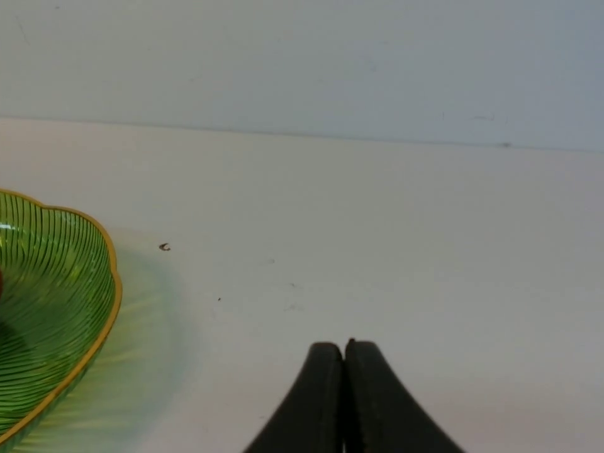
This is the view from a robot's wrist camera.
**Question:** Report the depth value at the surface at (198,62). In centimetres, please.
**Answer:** About 52.8 centimeters.

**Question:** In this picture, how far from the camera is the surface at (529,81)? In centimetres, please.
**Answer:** About 49.8 centimeters.

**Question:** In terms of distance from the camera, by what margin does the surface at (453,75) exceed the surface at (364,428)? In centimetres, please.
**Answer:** About 42.2 centimeters.

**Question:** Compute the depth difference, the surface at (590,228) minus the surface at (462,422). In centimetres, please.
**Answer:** About 14.4 centimeters.

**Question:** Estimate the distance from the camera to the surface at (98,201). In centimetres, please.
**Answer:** About 45.7 centimeters.

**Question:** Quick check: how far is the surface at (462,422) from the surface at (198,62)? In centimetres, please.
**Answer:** About 39.0 centimeters.

